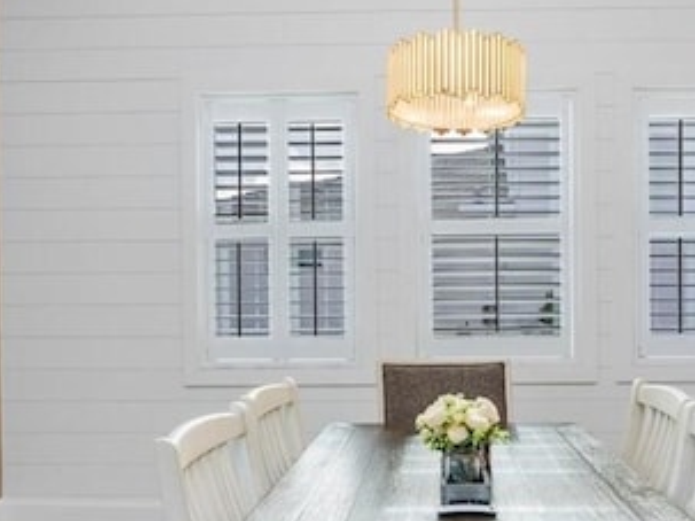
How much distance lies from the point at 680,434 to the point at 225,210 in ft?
9.53

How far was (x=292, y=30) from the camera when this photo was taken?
15.0 ft

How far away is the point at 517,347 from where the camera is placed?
4407 mm

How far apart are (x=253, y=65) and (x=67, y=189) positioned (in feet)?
3.74

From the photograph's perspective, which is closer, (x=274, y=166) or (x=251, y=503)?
(x=251, y=503)

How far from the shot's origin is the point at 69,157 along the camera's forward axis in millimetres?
4678

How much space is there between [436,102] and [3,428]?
3118mm

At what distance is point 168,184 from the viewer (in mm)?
4610

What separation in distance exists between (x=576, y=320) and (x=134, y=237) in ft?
7.52

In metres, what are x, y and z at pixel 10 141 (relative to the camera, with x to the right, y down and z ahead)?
(-1.71, -0.60, 4.71)

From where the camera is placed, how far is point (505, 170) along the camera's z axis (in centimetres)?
446

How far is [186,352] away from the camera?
4.55 meters

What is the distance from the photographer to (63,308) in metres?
4.64

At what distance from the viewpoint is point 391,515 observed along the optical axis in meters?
1.87

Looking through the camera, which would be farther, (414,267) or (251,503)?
(414,267)

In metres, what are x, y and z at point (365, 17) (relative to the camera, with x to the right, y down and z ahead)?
(0.10, -1.22, 4.52)

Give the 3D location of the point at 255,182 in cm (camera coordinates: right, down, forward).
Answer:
(-46, -40, 463)

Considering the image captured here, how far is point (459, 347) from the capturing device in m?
4.43

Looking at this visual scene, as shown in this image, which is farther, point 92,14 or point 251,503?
point 92,14

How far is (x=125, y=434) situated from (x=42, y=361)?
1.85 ft

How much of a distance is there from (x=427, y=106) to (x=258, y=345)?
2.18 metres
